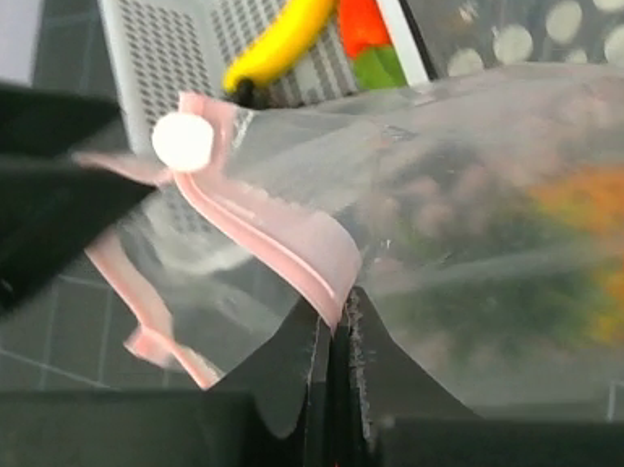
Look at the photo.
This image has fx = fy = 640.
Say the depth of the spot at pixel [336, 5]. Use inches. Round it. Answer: Depth: 22 inches.
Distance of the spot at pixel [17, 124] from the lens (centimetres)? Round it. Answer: The spot at pixel [17, 124] sits about 34 centimetres away.
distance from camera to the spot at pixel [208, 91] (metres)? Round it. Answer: Roughly 0.62 metres from the viewpoint.
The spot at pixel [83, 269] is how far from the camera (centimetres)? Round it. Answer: Its depth is about 75 centimetres.
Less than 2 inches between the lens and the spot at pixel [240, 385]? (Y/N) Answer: N
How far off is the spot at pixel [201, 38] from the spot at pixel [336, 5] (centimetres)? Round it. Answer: It's about 16 centimetres.
